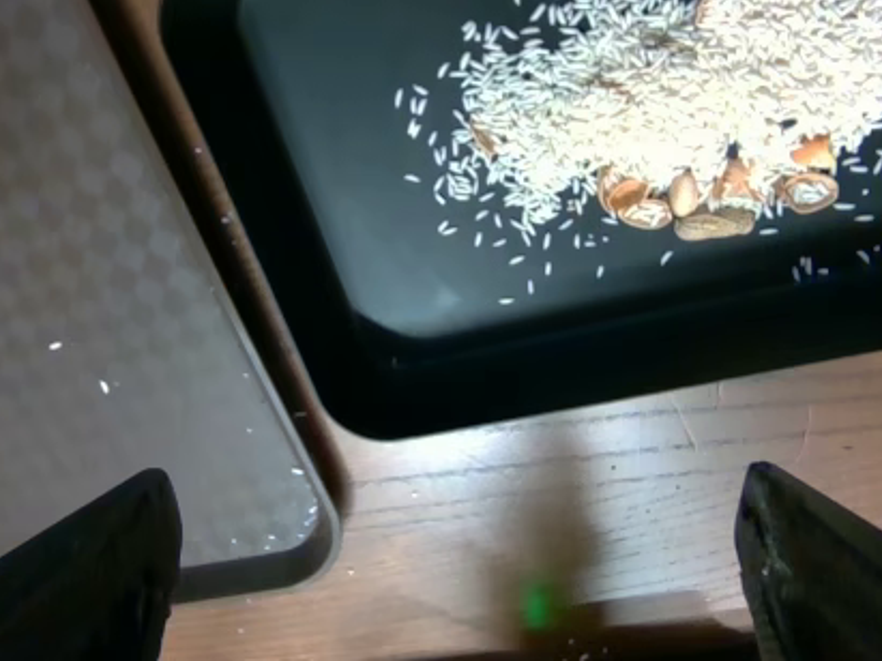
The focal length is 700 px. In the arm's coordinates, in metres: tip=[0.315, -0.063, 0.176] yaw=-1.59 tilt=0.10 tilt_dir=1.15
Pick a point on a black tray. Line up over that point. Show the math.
Black tray: at (301, 28)
Going straight down, the gripper lands at: (494, 178)
Offset right in the image ≈ -0.072 m
Offset up in the image ≈ 0.055 m
Image right, in the arm's axes = (cos(yaw), sin(yaw)) = (cos(-1.59), sin(-1.59)) = (-0.019, -1.000)
Image up, in the arm's axes = (-sin(yaw), cos(yaw)) = (1.000, -0.019)
Move = offset right × image right + offset up × image up = -0.072 × (-0.019, -1.000) + 0.055 × (1.000, -0.019) = (0.056, 0.071) m
Goal = tip + move = (0.315, -0.063) + (0.056, 0.071) = (0.371, 0.008) m
Length of the move = √(0.056² + 0.071²) = 0.090 m
Already lined up (within 0.02 m)? 0.090 ≥ 0.02, so no
